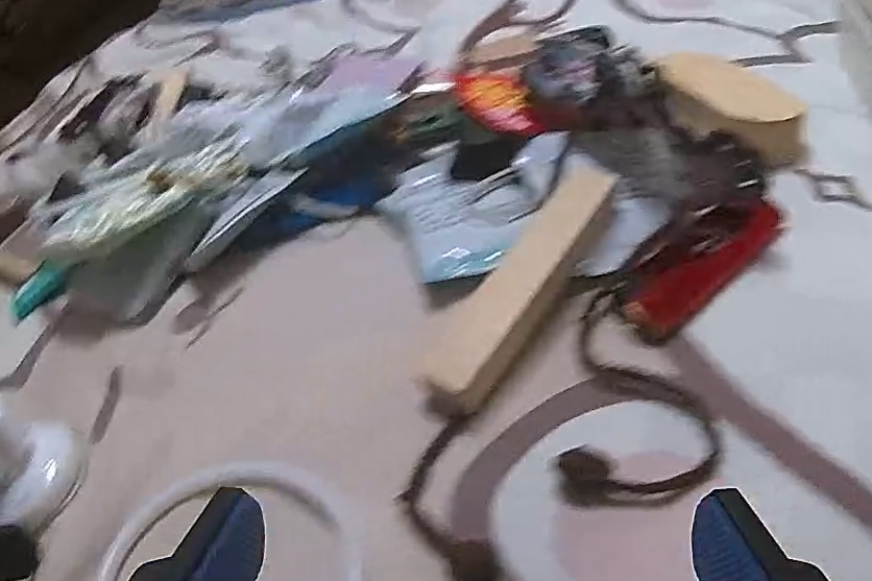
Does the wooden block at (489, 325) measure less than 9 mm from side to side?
no
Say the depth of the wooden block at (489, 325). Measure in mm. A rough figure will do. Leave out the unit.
186
